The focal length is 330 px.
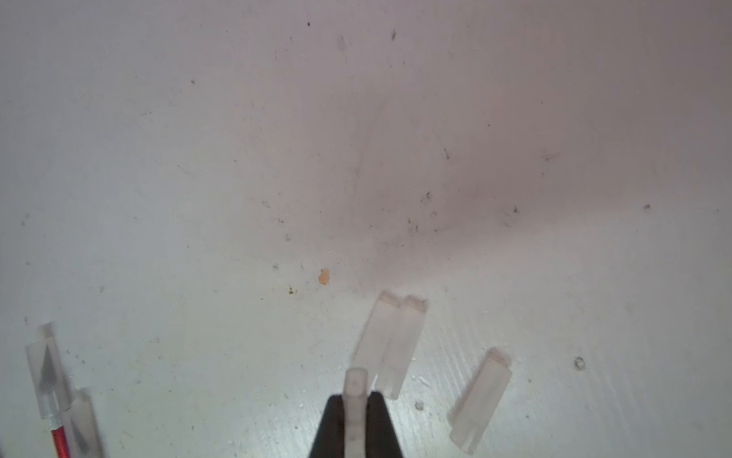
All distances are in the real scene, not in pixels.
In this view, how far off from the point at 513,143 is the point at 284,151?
0.373ft

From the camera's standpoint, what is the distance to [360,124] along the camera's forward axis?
0.168 meters

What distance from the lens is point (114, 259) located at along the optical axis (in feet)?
0.620

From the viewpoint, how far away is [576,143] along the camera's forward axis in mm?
156

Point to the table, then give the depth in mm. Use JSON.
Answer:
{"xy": [413, 79], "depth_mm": 163}

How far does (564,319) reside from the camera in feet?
0.528

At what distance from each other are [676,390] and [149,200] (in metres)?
0.277

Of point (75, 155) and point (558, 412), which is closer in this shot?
point (558, 412)

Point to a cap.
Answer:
[356, 385]

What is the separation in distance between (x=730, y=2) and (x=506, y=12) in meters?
0.091

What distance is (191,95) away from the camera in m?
0.178

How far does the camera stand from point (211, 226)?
181mm

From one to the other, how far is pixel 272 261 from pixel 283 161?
0.050 metres

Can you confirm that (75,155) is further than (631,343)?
Yes

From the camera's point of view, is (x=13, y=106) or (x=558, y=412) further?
(x=13, y=106)

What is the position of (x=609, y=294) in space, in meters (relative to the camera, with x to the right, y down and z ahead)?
(0.113, 0.028, 0.158)

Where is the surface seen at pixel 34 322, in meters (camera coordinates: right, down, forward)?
(-0.202, 0.053, 0.198)

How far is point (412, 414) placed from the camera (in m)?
0.173

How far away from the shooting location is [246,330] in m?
0.182
